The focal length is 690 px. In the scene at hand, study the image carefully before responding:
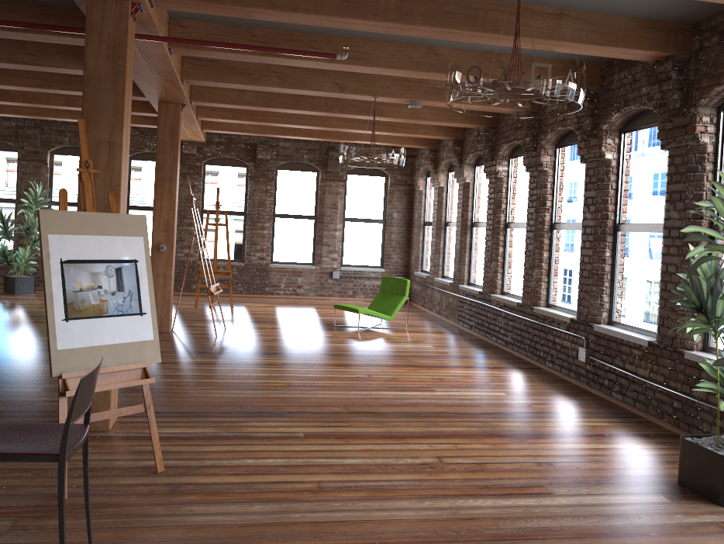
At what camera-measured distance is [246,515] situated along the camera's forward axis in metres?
3.72

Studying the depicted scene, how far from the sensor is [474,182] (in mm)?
11307

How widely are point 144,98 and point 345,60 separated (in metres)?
3.75

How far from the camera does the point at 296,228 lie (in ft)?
47.6

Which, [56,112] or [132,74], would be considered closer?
[132,74]

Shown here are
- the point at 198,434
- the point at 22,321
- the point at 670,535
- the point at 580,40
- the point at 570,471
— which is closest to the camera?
the point at 670,535

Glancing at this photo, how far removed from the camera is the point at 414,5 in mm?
5167

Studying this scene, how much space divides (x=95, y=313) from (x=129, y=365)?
1.22ft

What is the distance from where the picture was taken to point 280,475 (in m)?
4.32

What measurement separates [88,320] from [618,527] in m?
3.21

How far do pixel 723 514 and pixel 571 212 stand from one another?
14.9 ft

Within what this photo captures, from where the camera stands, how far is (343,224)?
14662 millimetres

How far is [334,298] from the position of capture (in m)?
14.6

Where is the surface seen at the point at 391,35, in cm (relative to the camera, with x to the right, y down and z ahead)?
(28, -224, 641)

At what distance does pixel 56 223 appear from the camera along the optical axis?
3995 millimetres

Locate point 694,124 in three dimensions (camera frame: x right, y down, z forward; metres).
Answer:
(2.73, -1.21, 5.56)

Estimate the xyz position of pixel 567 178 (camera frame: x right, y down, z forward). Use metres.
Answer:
(2.47, -1.13, 8.20)

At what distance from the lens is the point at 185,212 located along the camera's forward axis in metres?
13.9

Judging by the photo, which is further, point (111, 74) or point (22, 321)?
point (22, 321)

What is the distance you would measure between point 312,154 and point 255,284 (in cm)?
296

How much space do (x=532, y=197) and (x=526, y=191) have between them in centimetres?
66

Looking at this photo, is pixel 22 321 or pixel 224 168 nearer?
pixel 22 321

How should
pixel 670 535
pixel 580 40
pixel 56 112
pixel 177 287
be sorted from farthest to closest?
pixel 177 287 → pixel 56 112 → pixel 580 40 → pixel 670 535
